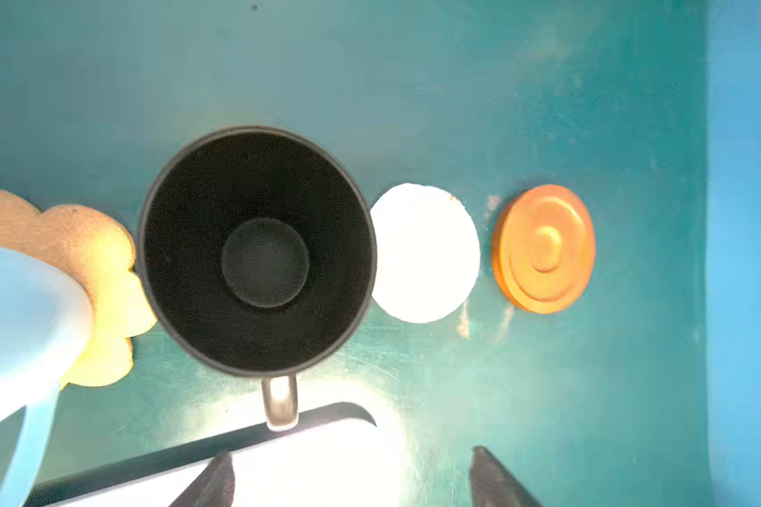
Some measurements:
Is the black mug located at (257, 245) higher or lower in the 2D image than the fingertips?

Higher.

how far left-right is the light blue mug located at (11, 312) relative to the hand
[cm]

Left 13.6cm.

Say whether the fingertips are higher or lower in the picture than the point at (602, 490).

Higher.

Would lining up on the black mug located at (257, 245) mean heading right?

No.

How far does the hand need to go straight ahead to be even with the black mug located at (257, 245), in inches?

5.4in.

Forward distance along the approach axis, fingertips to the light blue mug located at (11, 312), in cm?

4.4cm.

